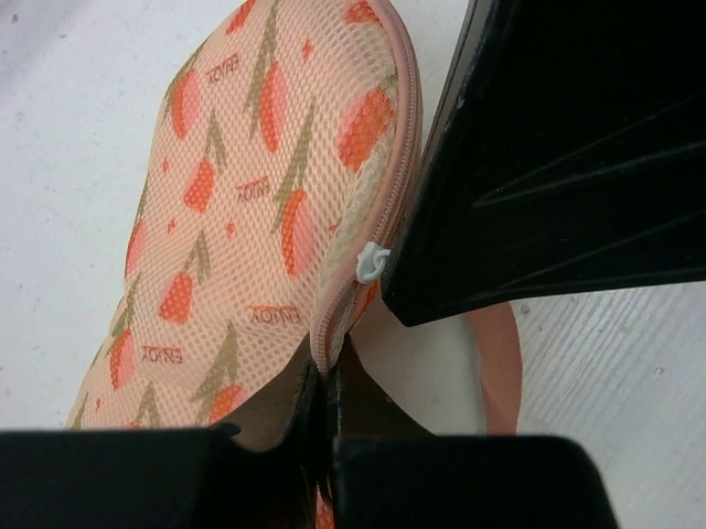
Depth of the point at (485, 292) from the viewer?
9.2 centimeters.
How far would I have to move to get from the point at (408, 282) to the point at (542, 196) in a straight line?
3.3 centimeters.
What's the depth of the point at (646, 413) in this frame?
17.5 centimeters.
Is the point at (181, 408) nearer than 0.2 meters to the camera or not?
Yes.
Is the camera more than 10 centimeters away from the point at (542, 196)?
No.
